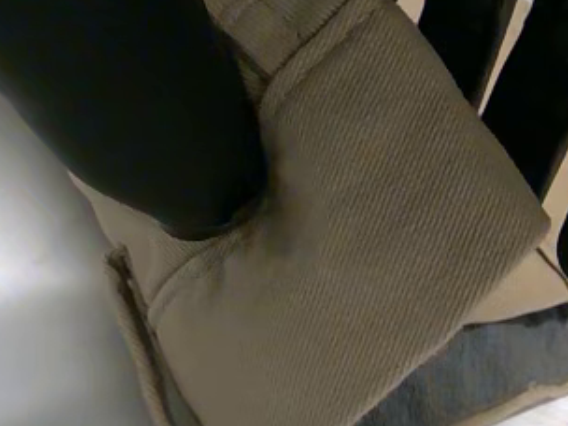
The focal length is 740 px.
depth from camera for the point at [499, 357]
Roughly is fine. That's 8 in.
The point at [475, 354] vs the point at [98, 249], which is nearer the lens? The point at [98, 249] sits closer.
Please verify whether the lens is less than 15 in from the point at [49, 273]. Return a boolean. True
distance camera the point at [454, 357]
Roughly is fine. 8 in, roughly.
